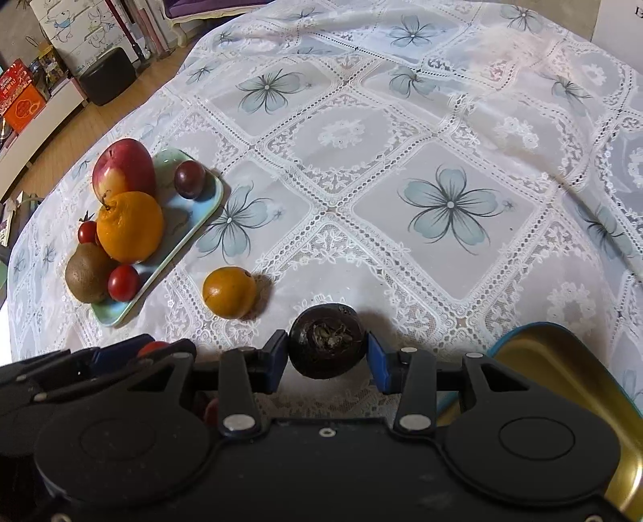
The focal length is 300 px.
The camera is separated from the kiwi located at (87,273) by 21 centimeters.
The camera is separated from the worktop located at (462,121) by 24 centimeters.
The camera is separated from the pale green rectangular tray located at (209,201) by 27 centimeters.
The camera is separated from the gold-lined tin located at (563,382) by 14 centimeters.
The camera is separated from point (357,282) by 20 centimeters.
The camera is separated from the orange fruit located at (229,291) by 19 centimeters.
